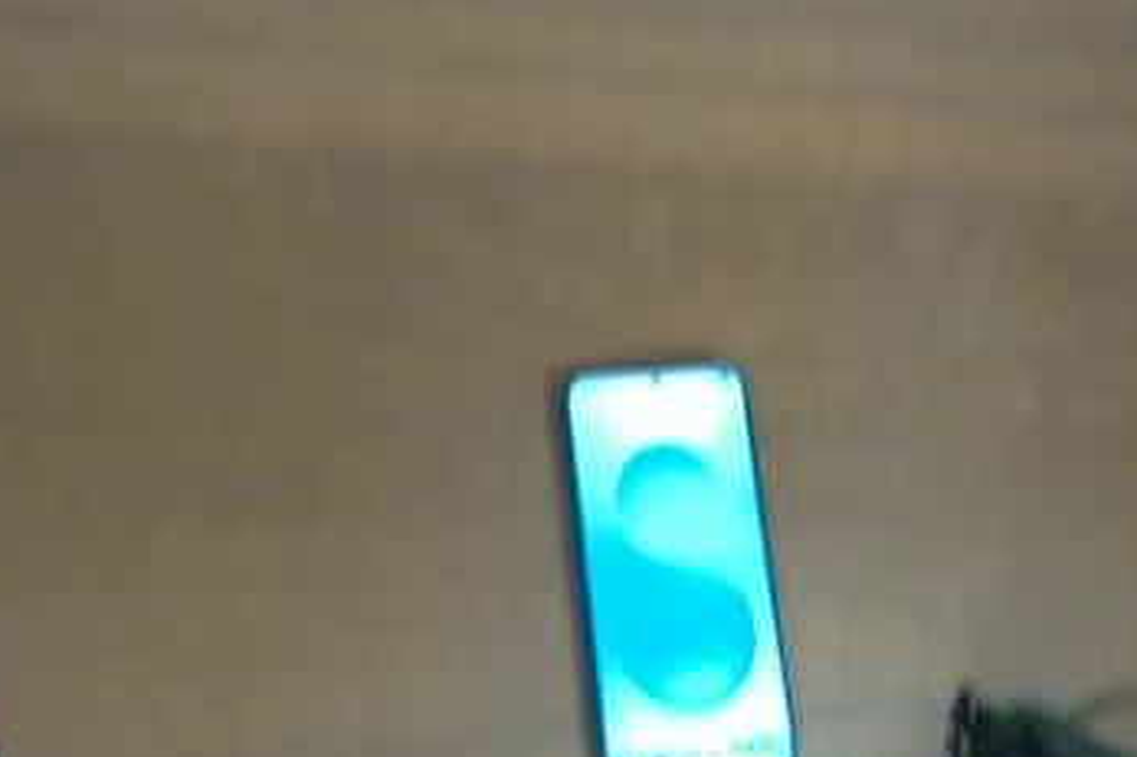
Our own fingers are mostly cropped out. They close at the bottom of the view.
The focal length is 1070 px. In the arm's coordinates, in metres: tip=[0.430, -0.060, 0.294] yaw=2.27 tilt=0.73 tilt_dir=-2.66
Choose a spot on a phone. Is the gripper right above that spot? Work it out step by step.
Phone: pixel (683, 627)
Going straight down, the gripper lands at: (331, 676)
Gap right in the picture ≈ 0.130 m
Gap up in the picture ≈ 0.018 m
Picture right, in the arm's axes = (cos(yaw), sin(yaw)) = (cos(2.27), sin(2.27)) = (-0.644, 0.765)
Picture up, in the arm's axes = (-sin(yaw), cos(yaw)) = (-0.765, -0.644)
Move = gap right × picture right + gap up × picture up = 0.130 × (-0.644, 0.765) + 0.018 × (-0.765, -0.644) = (-0.097, 0.088) m
New position = tip + move = (0.430, -0.060) + (-0.097, 0.088) = (0.333, 0.028) m
Distance to move = √((-0.097)² + 0.088²) = 0.131 m
Lined up (within 0.02 m)? 0.131 ≥ 0.02, so no
